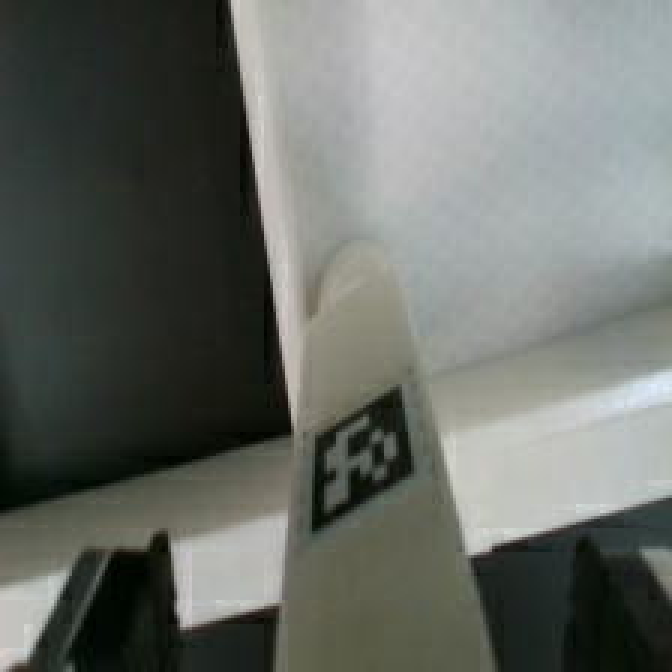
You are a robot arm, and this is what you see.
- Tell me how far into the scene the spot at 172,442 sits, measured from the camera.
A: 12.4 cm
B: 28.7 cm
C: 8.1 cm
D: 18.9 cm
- D
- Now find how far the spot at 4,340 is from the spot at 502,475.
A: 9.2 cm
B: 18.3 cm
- B
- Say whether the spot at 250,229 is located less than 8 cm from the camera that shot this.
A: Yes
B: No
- B
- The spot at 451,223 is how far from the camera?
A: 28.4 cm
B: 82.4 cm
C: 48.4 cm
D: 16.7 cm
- D
